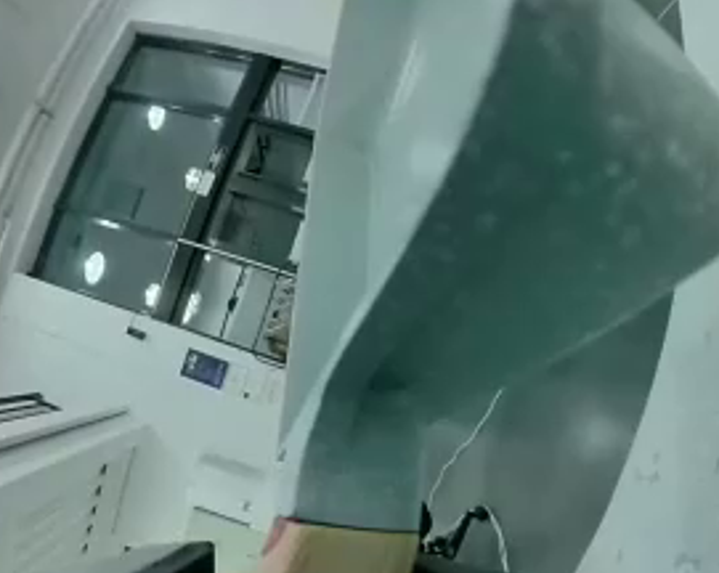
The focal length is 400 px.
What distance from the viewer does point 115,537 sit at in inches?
127.21

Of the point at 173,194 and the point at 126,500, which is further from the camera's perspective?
the point at 173,194

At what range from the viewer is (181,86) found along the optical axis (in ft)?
14.526

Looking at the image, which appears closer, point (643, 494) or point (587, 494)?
point (643, 494)

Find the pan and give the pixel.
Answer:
(513,160)

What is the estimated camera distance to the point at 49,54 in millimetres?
3663

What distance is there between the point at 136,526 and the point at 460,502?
3.408 meters

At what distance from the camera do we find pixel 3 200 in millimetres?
3404

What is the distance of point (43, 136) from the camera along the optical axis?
3725 millimetres

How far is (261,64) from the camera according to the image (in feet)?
14.773

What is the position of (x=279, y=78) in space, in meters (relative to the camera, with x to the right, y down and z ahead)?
(-0.885, -2.519, 4.568)

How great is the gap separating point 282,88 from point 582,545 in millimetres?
4978

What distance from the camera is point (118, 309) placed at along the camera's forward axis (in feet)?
12.116

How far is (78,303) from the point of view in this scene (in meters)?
3.622

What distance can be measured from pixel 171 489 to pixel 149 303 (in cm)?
201.8

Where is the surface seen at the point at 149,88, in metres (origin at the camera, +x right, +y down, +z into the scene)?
(-2.482, -2.534, 4.377)

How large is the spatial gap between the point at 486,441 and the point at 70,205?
16.136 ft

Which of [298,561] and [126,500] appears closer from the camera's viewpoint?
[298,561]
